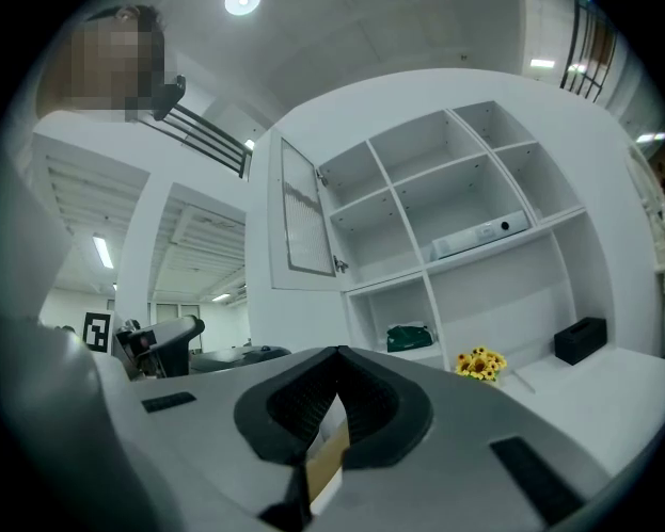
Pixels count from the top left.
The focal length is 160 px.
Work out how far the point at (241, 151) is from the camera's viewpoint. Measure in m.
Around 1.858 m
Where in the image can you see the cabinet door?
(305, 221)
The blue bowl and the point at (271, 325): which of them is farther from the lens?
I can't find the blue bowl in this picture.
